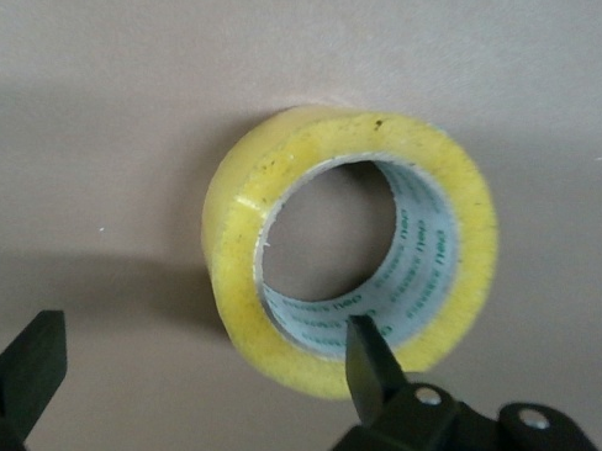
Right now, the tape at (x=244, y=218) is 2 in from the gripper tips.
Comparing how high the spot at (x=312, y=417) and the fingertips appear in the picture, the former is lower.
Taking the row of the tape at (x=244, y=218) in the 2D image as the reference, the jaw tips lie below it.
